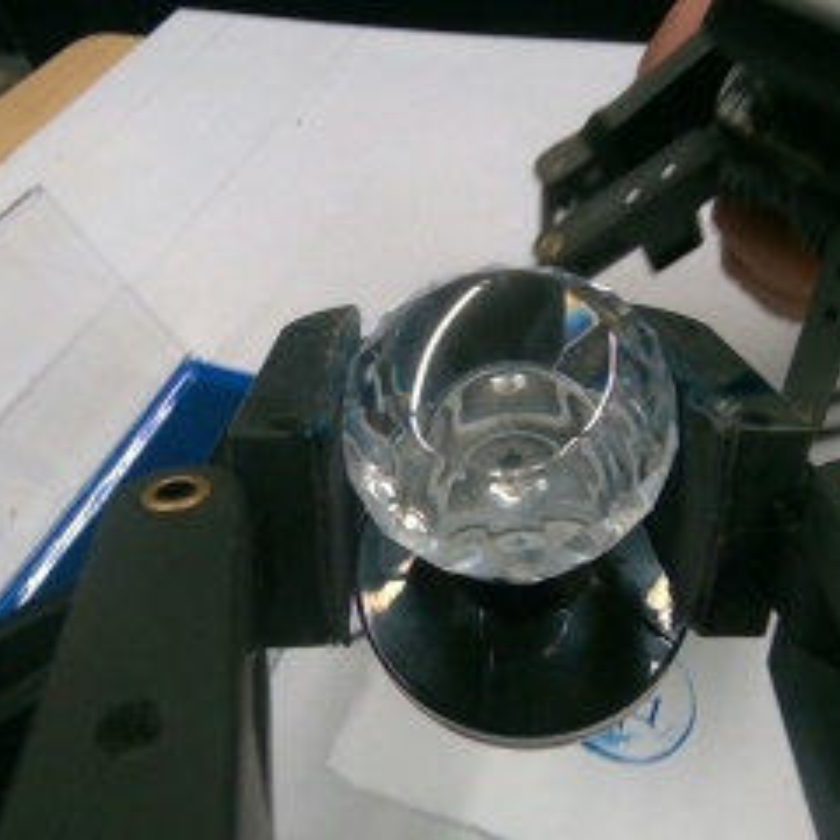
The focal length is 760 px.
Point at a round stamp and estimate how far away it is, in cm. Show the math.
Location: (645, 740)
Edge pixels: (614, 759), (692, 694)
Apparent span = √((692 − 614)² + (759 − 694)²) = 102 px
Real span ≈ 3.0 cm
Depth = focal length × real span ÷ apparent span = 760 × 3.0 ÷ 102 = 22.4 cm
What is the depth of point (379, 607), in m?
0.10
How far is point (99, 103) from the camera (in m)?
0.49
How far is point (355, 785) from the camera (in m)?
0.22
